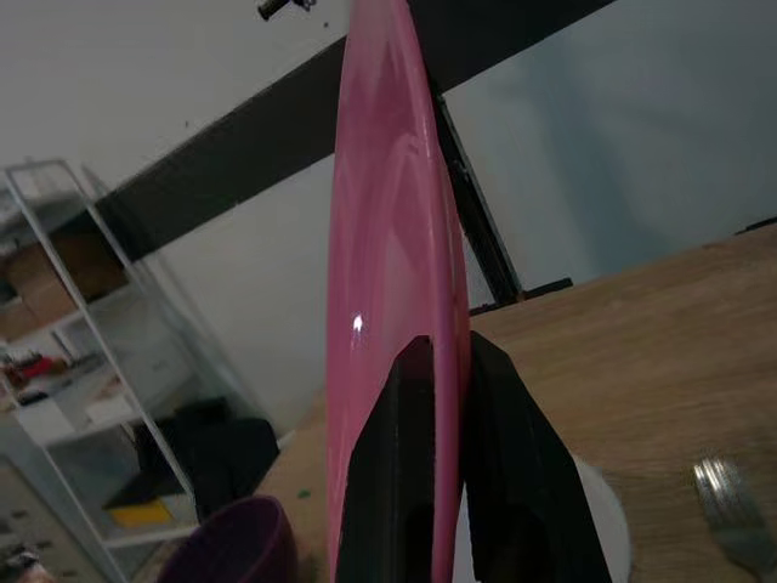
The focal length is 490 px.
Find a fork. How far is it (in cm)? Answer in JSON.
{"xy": [729, 492], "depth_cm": 24.9}
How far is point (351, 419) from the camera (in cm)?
19.9
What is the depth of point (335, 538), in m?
0.180
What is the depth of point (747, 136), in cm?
89.2
